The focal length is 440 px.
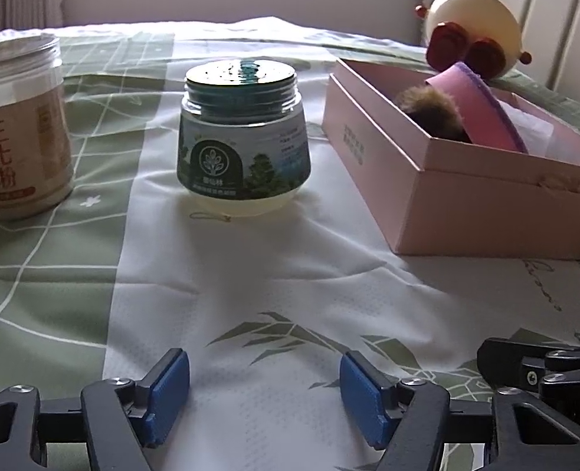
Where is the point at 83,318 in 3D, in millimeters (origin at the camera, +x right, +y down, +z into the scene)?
(-84, 33, 164)

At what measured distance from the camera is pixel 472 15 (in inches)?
30.65

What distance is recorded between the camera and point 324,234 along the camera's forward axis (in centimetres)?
24.4

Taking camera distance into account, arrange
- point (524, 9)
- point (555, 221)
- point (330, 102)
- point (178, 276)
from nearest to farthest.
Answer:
point (178, 276)
point (555, 221)
point (330, 102)
point (524, 9)

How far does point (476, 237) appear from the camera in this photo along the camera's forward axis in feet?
0.77

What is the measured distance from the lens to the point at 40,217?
233mm

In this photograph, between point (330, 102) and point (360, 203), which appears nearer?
point (360, 203)

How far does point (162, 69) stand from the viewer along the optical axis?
50.0 cm

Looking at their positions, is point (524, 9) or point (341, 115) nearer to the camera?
point (341, 115)

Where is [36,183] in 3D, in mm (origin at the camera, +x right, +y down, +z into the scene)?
(-148, -33, 228)

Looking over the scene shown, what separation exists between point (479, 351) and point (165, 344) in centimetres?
12.6

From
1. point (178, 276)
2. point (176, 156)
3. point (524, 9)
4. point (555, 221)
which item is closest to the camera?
point (178, 276)

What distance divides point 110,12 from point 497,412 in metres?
2.26

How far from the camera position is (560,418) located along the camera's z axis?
0.251 ft

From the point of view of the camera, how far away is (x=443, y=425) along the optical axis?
80mm

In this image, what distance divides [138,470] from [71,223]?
7.76 inches

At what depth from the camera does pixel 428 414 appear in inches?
3.35

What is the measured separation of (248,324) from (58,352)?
7.7 centimetres

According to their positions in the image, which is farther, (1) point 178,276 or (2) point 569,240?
(2) point 569,240

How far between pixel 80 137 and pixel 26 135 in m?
0.12

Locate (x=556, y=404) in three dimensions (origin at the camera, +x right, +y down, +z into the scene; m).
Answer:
(0.082, 0.050, 0.109)

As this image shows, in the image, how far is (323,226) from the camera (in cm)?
25.3

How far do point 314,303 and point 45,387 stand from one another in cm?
11.8
